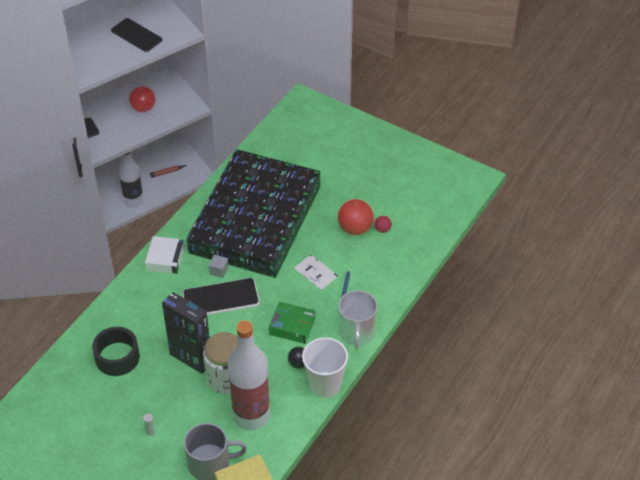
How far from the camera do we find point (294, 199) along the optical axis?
9.743 feet

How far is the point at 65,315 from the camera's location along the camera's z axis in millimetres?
3712

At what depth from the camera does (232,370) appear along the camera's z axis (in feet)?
8.231

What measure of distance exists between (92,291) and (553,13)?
1.893 m

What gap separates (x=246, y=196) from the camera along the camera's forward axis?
297.6 cm

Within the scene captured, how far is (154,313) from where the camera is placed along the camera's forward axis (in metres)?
2.835

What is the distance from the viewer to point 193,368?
273.9 centimetres

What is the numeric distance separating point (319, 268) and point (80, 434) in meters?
0.641

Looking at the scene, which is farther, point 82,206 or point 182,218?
point 82,206

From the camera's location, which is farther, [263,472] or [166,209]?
[166,209]

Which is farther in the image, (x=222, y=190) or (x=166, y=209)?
(x=166, y=209)

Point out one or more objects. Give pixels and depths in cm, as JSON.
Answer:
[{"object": "jar", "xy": [219, 360], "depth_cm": 261.7}]

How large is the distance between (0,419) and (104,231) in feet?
3.224

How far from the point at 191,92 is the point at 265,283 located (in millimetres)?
1137

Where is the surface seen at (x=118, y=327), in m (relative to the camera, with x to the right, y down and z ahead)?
(-0.421, 0.183, 2.752)

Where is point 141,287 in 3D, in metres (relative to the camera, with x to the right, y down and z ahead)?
(-0.391, 0.104, 2.881)

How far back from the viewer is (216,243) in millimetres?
2887

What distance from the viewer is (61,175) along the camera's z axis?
338.3 centimetres
